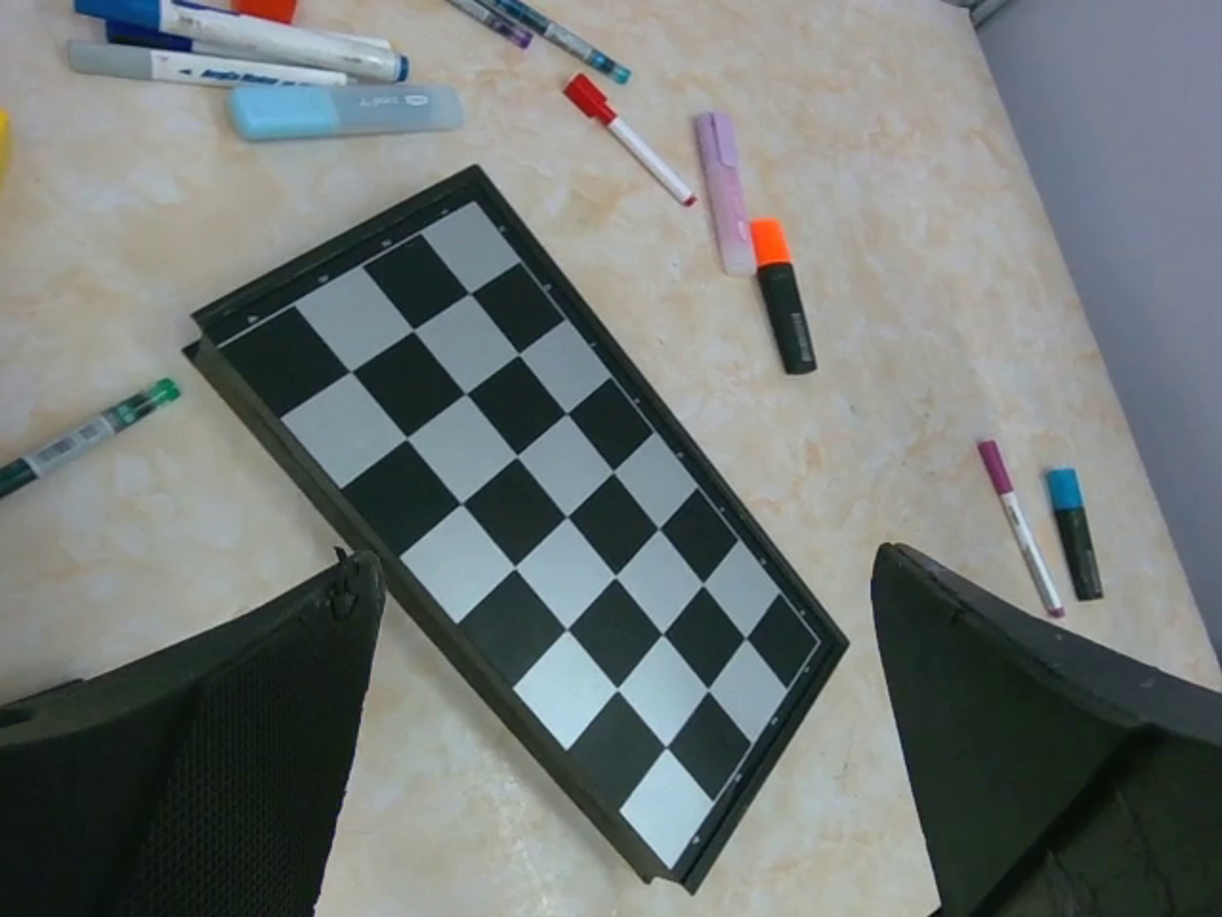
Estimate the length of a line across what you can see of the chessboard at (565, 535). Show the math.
True span ≈ 31.4 cm
Endpoints: (321, 246), (767, 774)
Span in pixels = √((767 - 321)² + (774 - 246)²) = 691 px
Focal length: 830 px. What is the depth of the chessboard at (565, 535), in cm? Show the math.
Depth = focal length · true span / span in pixels = 830 · 31.4 / 691 = 37.7 cm
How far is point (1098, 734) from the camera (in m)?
0.078
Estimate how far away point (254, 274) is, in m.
0.369
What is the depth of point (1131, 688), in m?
0.084
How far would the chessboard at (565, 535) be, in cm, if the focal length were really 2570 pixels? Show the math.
Depth = focal length · true span / span in pixels = 2570 · 31.4 / 691 = 116.8 cm
